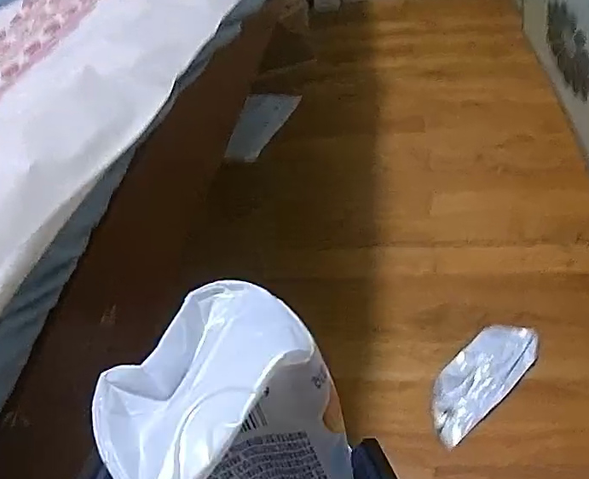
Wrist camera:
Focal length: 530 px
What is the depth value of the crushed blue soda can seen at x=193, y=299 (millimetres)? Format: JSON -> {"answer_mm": null}
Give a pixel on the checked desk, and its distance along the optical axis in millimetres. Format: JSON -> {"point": null, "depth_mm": null}
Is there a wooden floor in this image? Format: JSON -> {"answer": true}
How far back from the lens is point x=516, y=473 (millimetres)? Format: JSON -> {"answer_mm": 592}
